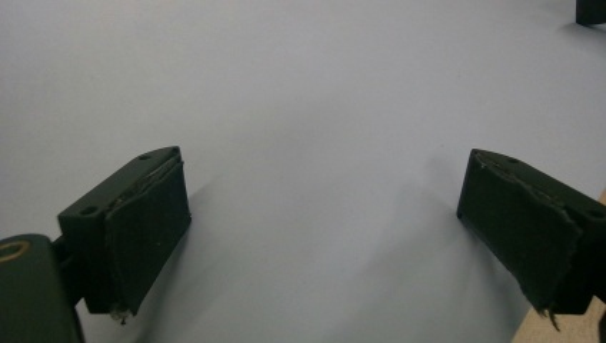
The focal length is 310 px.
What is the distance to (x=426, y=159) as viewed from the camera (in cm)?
11.4

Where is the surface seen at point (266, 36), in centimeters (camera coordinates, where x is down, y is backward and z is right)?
(-6.5, -15.0, -1.7)

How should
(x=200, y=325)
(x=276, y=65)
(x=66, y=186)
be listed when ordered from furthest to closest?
(x=276, y=65) → (x=66, y=186) → (x=200, y=325)

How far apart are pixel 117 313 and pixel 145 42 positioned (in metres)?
0.13

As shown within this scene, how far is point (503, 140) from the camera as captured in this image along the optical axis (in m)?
0.11

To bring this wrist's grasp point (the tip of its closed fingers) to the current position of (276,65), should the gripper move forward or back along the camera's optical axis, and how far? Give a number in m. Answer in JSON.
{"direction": "forward", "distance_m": 0.027}

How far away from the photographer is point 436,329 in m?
0.08

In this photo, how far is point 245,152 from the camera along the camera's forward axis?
11.4 cm

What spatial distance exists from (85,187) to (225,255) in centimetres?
5.1

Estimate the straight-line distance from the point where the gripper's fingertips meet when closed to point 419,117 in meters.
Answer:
0.05

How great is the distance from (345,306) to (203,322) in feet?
0.12

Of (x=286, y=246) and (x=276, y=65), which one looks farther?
(x=276, y=65)

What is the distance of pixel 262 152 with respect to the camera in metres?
0.11

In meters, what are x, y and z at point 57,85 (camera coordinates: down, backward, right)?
(-0.036, -0.128, -0.102)

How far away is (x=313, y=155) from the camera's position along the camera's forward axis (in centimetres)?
11.4

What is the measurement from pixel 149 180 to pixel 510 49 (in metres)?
0.17

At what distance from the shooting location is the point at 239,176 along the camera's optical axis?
108 millimetres

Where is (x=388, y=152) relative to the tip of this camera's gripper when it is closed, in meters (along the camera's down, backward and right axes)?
(-0.014, -0.003, 0.022)

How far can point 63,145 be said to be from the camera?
0.11 meters

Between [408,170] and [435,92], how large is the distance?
1.74 inches

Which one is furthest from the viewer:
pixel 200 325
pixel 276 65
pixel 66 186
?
pixel 276 65

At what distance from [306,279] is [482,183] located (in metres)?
0.06

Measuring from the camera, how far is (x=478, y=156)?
0.09 metres

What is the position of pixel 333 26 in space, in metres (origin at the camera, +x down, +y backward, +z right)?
(-0.073, -0.156, 0.016)

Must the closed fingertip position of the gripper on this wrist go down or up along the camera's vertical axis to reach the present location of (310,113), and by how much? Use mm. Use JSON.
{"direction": "up", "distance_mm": 30}

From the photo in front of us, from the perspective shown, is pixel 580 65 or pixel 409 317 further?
pixel 580 65
